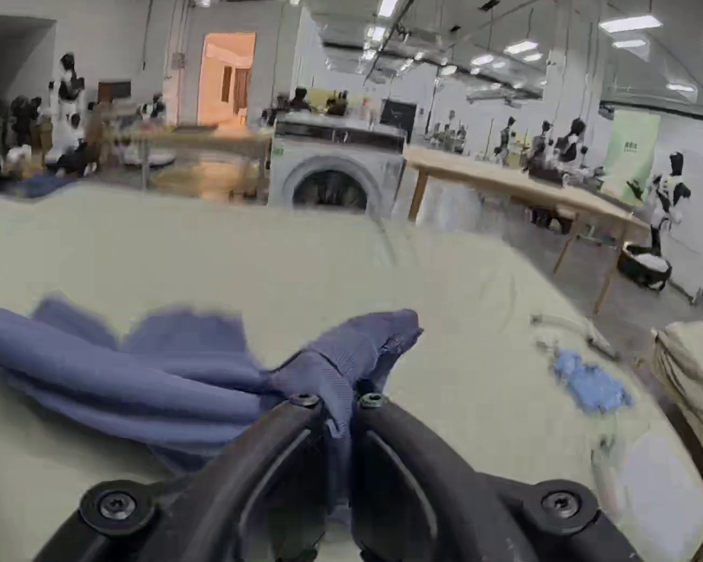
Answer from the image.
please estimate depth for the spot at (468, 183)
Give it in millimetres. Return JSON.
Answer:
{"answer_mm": 1300}
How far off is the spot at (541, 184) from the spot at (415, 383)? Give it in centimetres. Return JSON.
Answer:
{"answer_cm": 171.9}
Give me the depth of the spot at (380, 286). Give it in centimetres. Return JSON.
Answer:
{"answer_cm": 62.7}
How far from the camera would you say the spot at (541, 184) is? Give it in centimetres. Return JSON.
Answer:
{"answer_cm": 156.9}
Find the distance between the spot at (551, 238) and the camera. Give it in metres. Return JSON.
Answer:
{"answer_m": 3.324}
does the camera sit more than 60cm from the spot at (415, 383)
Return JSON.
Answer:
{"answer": false}
